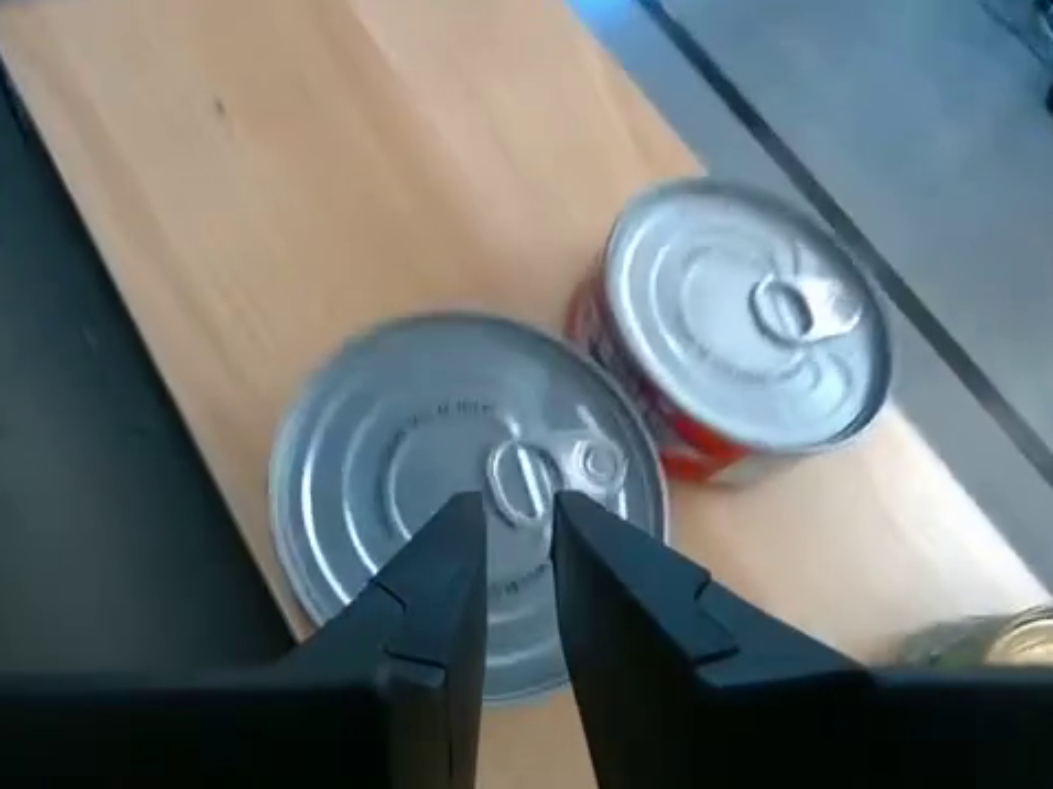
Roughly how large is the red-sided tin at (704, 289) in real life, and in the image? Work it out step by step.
Physical size: about 8.1 cm
Edges: (639, 198), (821, 452)
Apparent size = sqrt((821 - 639)^2 + (452 - 198)^2) = 312 px
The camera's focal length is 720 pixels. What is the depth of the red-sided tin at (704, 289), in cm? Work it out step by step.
Depth = focal length * physical size / apparent size = 720 * 8.1 / 312 = 18.7 cm
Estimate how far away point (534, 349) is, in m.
0.168
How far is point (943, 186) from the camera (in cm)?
172.5
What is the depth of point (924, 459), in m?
0.227
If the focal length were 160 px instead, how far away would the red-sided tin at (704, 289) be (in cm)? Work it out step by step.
Depth = focal length * physical size / apparent size = 160 * 8.1 / 312 = 4.2 cm
